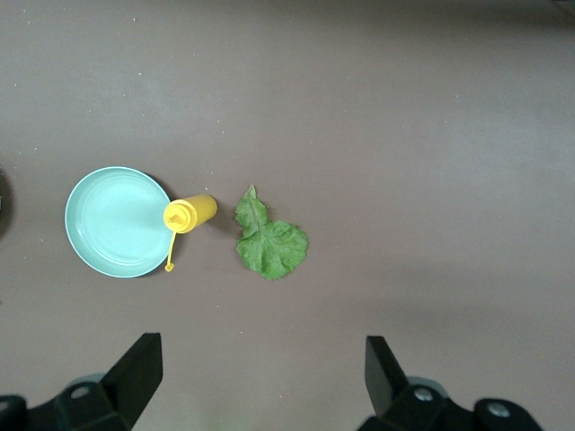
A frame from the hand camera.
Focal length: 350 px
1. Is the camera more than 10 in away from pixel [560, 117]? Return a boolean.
True
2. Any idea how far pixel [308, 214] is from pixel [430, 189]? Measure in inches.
Around 8.6 in.
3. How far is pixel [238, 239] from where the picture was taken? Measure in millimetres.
Around 633 mm.
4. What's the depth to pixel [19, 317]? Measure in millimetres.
I'd say 666 mm.
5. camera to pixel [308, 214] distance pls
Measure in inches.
The depth is 24.5 in.
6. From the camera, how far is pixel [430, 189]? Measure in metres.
About 0.611 m from the camera.
